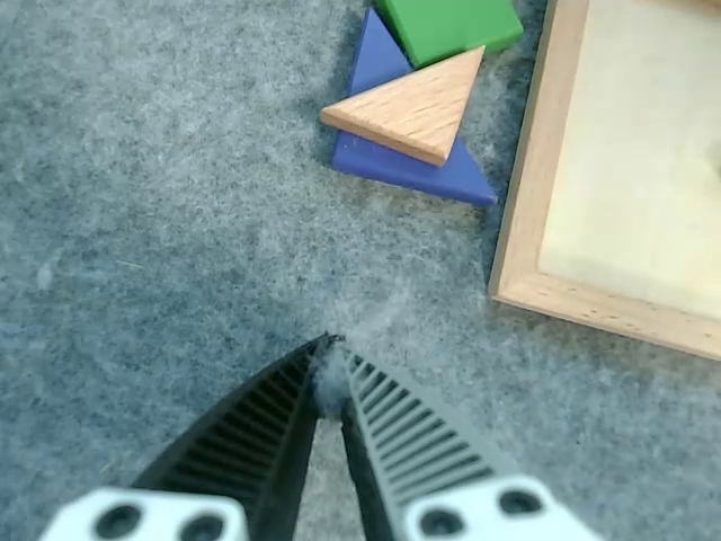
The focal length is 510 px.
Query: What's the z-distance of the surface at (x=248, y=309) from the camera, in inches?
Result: 5.4 in
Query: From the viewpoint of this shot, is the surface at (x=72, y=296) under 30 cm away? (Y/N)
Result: Y
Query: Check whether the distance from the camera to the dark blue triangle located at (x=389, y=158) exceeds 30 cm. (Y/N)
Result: N
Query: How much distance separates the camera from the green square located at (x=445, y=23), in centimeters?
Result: 14.5 cm
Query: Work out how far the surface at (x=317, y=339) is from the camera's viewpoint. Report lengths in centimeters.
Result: 13.1 cm
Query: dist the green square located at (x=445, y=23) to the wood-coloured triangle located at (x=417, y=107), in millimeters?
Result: 33 mm
